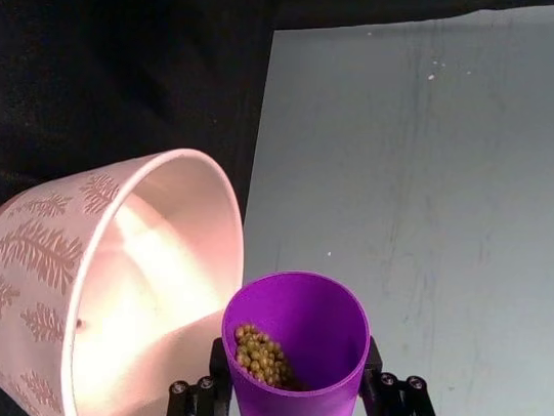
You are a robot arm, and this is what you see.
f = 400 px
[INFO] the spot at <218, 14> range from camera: 13 inches
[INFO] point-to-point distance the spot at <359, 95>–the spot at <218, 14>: 18 inches
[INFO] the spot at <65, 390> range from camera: 5 inches
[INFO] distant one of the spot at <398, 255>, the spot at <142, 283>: the spot at <398, 255>
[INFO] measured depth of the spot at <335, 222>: 28 inches
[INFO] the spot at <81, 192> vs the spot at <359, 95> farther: the spot at <359, 95>
